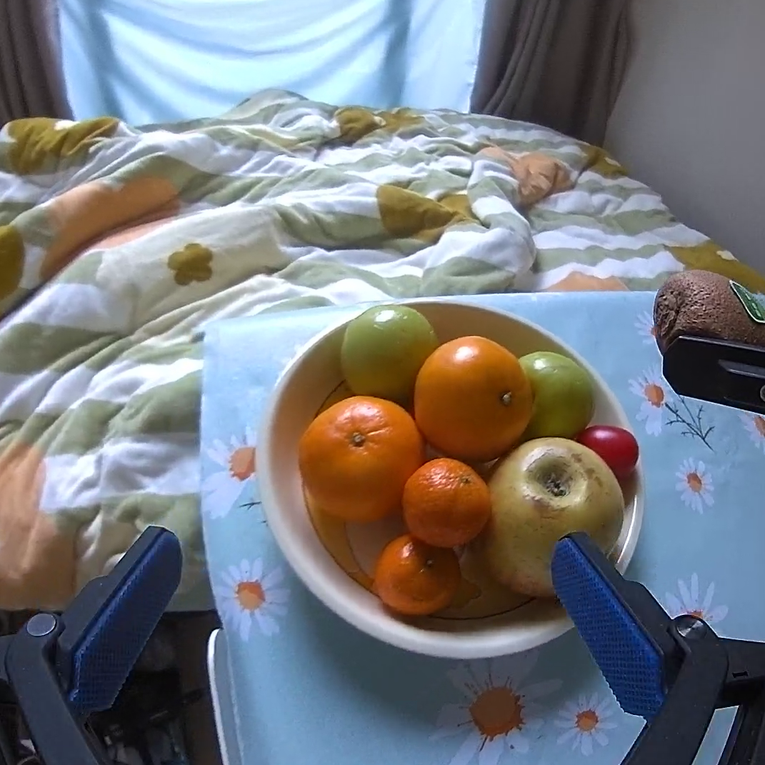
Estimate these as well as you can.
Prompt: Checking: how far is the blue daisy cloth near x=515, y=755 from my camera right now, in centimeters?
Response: About 15.2 cm.

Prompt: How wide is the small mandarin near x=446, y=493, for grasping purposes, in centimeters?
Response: About 3.6 cm.

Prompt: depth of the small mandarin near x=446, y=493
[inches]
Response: About 6.5 in.

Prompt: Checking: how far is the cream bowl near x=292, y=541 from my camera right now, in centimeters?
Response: About 17.6 cm.

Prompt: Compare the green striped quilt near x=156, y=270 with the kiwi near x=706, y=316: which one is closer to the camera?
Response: The kiwi.

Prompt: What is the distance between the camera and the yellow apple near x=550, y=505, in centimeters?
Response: About 15.9 cm.

